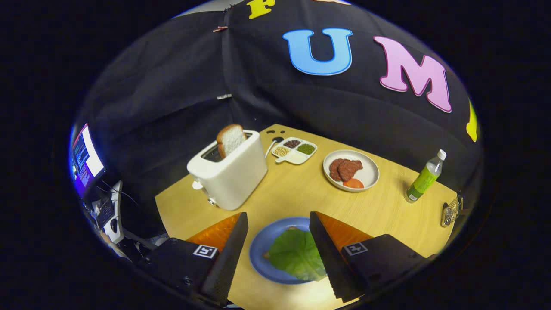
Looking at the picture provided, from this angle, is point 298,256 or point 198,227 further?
point 198,227

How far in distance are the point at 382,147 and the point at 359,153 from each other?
0.16m

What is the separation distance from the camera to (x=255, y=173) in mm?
405

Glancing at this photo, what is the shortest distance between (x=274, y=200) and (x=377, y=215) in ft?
1.02

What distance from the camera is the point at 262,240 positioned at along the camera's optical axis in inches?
10.78

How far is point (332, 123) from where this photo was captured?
2.059 feet

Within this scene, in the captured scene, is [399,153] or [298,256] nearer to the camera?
[298,256]

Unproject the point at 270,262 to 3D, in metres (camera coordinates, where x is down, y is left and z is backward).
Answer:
(0.253, 0.019, -0.227)

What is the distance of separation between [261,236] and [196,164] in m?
0.25

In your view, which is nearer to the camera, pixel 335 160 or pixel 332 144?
pixel 335 160

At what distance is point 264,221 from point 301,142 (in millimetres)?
413

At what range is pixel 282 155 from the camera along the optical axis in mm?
550

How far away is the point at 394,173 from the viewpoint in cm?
40.6

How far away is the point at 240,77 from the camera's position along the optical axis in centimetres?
77.3

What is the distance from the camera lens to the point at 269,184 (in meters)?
0.44

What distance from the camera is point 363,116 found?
499 millimetres

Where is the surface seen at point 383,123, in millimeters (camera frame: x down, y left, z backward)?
(-175, -434, -450)
